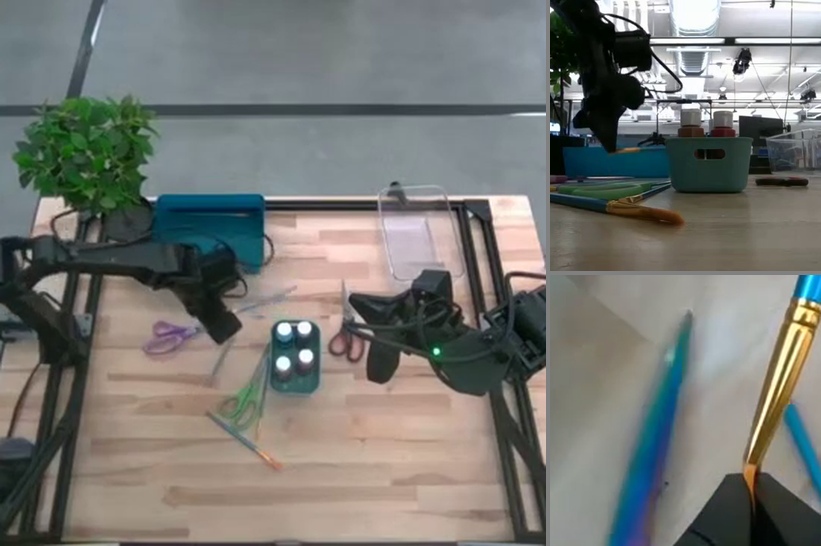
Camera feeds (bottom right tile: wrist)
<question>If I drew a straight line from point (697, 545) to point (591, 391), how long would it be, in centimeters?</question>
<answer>about 9 cm</answer>
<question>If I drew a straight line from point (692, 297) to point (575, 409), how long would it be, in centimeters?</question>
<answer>about 5 cm</answer>
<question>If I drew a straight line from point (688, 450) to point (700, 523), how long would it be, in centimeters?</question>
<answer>about 8 cm</answer>
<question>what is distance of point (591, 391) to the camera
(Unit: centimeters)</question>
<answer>about 15 cm</answer>
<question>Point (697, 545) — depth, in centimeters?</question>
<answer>about 7 cm</answer>
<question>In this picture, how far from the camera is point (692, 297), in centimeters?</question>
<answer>about 15 cm</answer>
